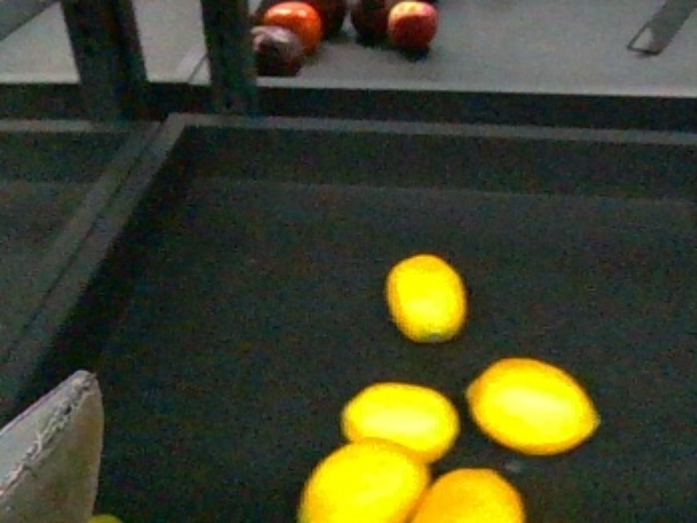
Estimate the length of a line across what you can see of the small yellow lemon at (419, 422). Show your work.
True size: about 8.1 cm
Edges: (351, 403), (457, 433)
Size in the image = sqrt((457 - 351)^2 + (433 - 403)^2) = 110 px
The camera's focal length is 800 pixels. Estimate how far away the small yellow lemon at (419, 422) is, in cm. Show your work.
Depth = focal length * true size / size in the image = 800 * 8.1 / 110 = 58.9 cm
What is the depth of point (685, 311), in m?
0.747
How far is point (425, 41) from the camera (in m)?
1.141
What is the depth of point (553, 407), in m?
0.581
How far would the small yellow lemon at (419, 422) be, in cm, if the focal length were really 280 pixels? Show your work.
Depth = focal length * true size / size in the image = 280 * 8.1 / 110 = 20.6 cm
